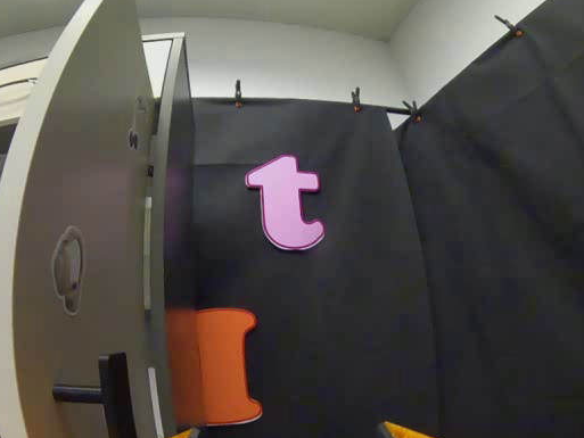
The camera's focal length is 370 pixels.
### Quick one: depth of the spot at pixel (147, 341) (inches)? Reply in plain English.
The spot at pixel (147, 341) appears at a camera distance of 12.5 inches.

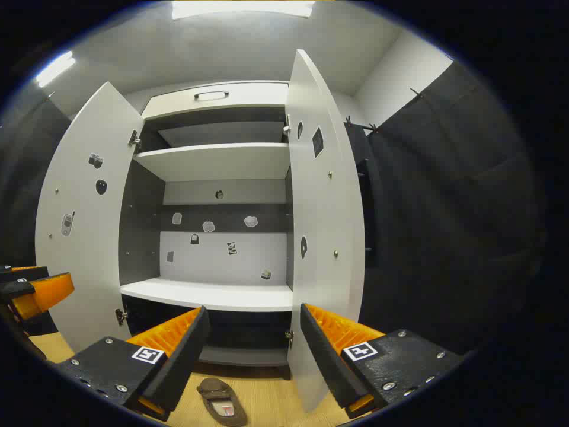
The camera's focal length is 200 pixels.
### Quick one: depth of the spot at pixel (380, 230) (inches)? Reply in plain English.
The spot at pixel (380, 230) appears at a camera distance of 33.4 inches.

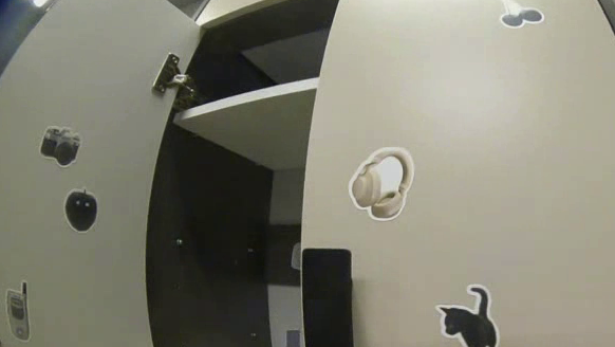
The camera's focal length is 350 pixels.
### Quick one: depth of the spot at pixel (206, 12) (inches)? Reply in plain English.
The spot at pixel (206, 12) appears at a camera distance of 17.2 inches.

